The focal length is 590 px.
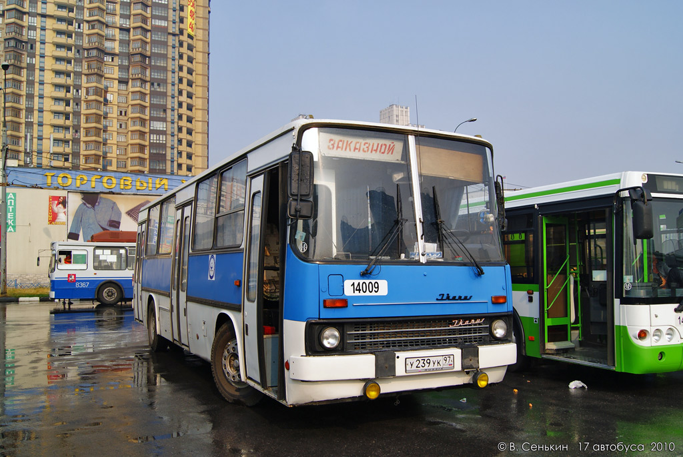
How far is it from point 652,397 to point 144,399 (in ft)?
21.3

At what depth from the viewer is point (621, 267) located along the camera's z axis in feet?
24.6

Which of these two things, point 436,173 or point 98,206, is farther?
point 98,206

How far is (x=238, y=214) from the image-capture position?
708 cm

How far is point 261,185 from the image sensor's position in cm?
643

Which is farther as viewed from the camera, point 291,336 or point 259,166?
point 259,166

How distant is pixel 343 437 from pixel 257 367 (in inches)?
44.5

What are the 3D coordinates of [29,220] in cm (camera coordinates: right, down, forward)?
(-2137, -55, 4069)

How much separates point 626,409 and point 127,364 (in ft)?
26.0

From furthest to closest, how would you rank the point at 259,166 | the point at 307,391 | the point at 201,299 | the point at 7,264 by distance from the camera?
the point at 7,264, the point at 201,299, the point at 259,166, the point at 307,391

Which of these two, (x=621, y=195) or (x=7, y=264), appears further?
(x=7, y=264)

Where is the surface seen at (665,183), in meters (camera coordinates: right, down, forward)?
(4.27, -0.59, 7.80)

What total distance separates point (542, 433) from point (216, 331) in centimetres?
399

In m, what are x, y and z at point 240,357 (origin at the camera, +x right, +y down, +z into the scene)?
(-1.12, 1.43, 6.57)

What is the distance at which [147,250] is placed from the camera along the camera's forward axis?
41.2 feet

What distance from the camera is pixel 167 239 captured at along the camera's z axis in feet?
35.6

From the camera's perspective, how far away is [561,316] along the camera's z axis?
30.1 feet

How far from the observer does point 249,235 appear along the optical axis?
6.59m

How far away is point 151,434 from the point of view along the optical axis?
19.5 ft

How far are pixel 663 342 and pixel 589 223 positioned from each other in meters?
2.39

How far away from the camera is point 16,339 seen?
14.2 meters

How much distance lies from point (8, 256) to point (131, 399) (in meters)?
38.5

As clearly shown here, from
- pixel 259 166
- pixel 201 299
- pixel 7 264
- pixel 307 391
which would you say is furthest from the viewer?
pixel 7 264
